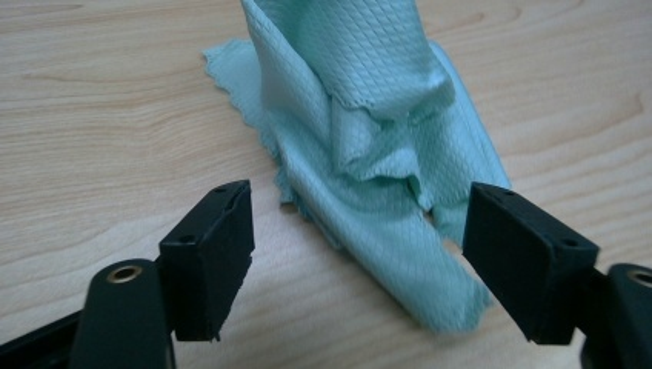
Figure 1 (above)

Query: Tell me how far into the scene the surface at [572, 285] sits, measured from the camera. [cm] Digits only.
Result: 6.6
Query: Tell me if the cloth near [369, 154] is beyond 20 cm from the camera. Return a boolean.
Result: False
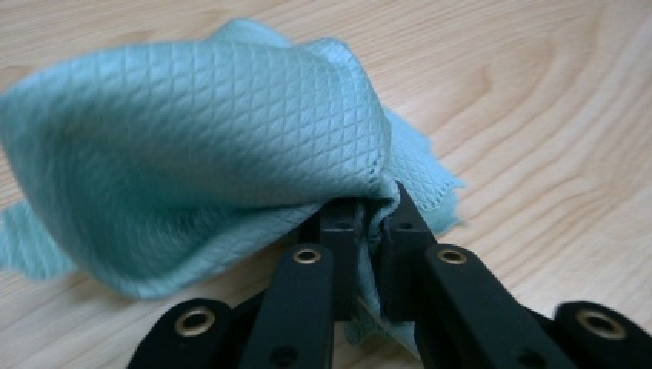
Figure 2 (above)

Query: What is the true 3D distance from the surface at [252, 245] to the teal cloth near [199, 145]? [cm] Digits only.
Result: 3.2
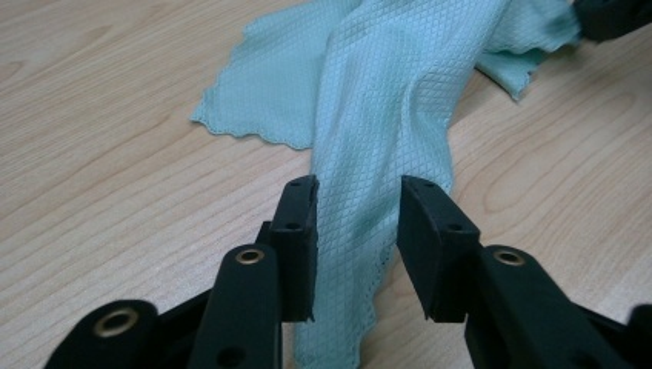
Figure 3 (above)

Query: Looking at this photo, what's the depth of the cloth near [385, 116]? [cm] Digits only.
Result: 12.9
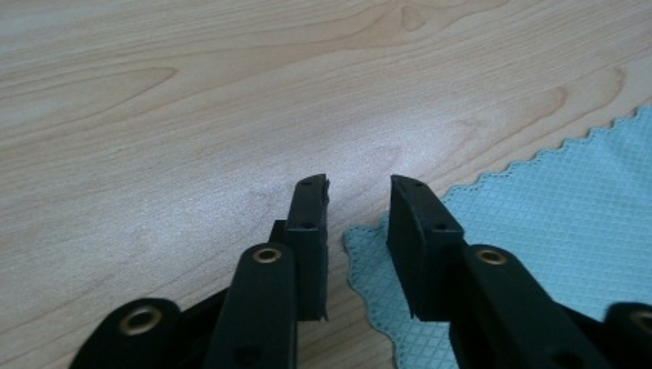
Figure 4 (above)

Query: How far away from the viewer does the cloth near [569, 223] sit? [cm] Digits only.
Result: 12.1
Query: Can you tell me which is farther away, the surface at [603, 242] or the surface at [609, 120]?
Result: surface at [609, 120]
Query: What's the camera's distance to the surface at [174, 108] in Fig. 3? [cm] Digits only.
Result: 16.7
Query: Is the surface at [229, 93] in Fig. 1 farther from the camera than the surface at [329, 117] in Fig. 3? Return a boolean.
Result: True
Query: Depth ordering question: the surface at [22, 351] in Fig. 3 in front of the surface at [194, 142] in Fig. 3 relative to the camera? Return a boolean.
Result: True
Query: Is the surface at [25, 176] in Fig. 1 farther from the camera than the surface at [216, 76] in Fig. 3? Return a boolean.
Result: False
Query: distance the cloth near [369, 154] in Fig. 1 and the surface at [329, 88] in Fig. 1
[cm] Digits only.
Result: 2.8
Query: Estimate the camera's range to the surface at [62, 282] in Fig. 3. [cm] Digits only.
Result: 12.4
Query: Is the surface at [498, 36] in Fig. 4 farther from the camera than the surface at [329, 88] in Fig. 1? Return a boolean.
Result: True
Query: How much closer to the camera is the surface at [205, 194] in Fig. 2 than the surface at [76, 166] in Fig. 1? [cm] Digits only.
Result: 6.2
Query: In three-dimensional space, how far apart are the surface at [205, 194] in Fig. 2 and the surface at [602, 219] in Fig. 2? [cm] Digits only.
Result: 14.7
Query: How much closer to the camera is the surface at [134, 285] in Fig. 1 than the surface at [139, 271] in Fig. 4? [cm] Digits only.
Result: 4.1
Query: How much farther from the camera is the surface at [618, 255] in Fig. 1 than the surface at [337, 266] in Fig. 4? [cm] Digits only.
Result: 3.3
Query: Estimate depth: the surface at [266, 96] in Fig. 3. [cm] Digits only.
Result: 16.8
